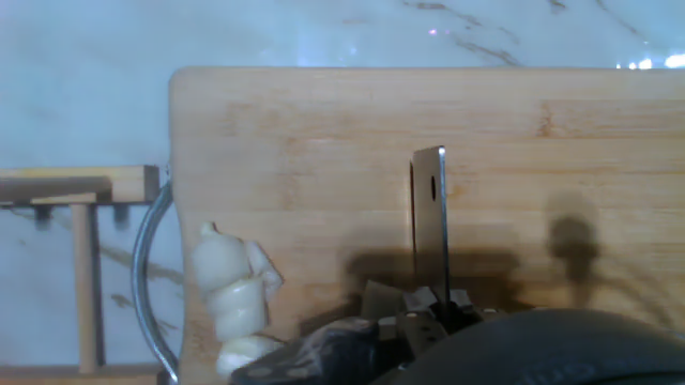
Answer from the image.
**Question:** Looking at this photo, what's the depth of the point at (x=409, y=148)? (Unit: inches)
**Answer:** 8.2

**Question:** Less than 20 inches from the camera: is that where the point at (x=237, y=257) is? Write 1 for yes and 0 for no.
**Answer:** 1

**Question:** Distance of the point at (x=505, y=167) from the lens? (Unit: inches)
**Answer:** 8.2

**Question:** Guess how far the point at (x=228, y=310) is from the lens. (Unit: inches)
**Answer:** 7.7

